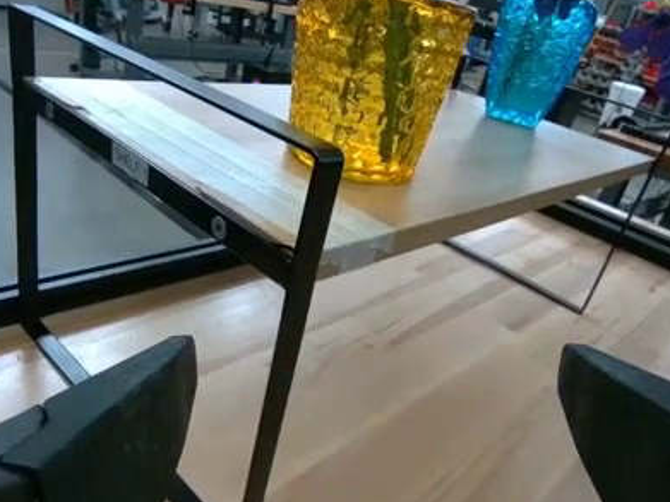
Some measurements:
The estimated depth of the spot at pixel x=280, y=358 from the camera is 7.1 in.
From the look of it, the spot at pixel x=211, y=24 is 137.7 in from the camera.
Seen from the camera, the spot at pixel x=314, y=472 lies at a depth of 10.9 in.
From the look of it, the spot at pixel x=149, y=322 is 14.3 in from the camera.
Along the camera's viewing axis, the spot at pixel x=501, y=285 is 20.2 in out.
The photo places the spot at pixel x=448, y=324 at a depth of 17.0 in.
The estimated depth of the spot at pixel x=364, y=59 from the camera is 8.7 in.
